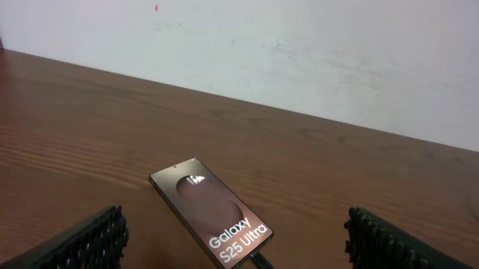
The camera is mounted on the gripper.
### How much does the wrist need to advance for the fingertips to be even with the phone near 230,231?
The approach depth from the fingertips to the phone near 230,231 is about 12.9 centimeters.

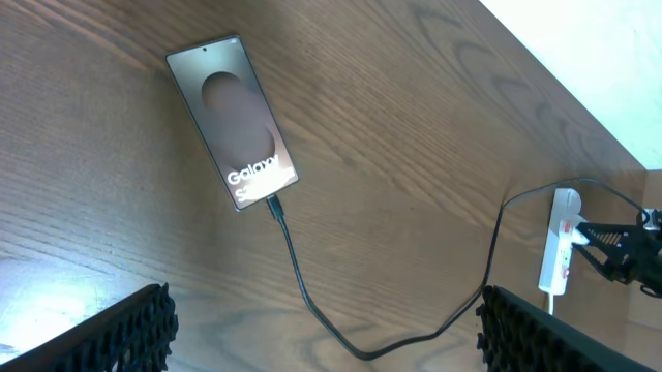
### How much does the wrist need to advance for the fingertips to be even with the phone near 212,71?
The approach depth from the fingertips to the phone near 212,71 is about 27.1 centimeters.

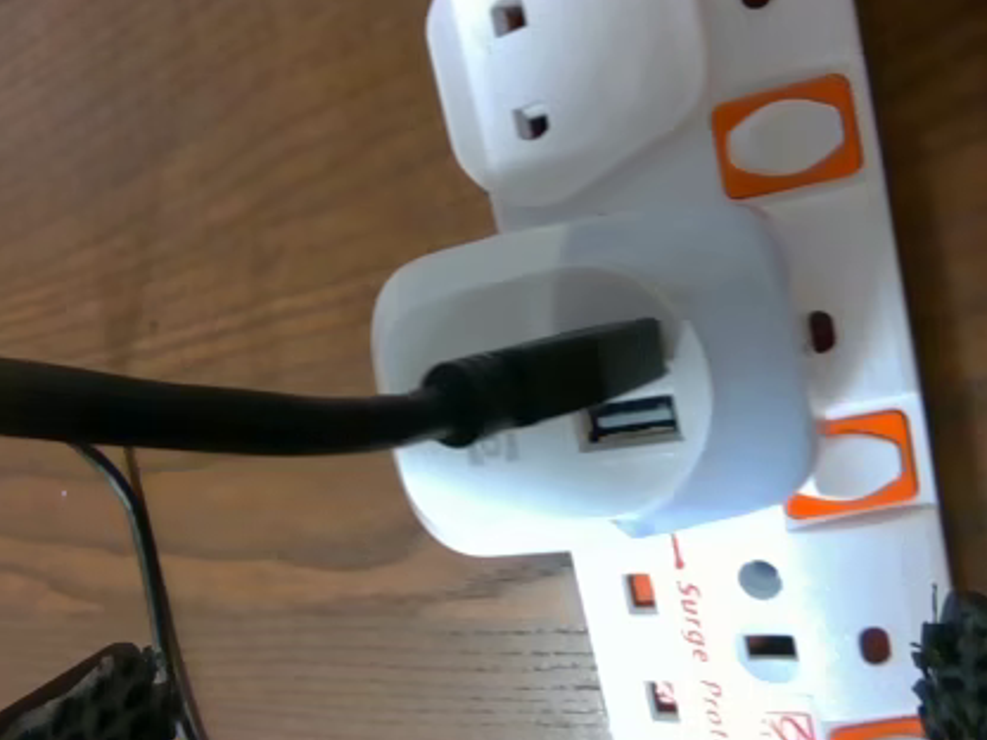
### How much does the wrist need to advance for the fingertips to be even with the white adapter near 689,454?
The approach depth from the fingertips to the white adapter near 689,454 is about 2.1 centimeters.

